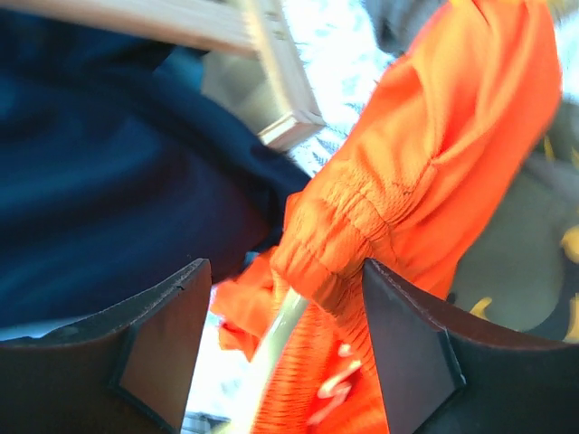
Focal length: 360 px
How far away does point x=55, y=28 sit from the point where this was shot?
approx. 0.309 m
Estimate the real-world distance between point x=202, y=225 and point x=498, y=86.
approx. 0.249 m
What's the camera's distance to point x=52, y=273?
approx. 0.229 m
How far are point x=55, y=28 and point x=18, y=163 from each other?
approx. 0.142 m
Please compute the straight-line distance between point x=123, y=140 and point x=52, y=273.
approx. 0.129 m
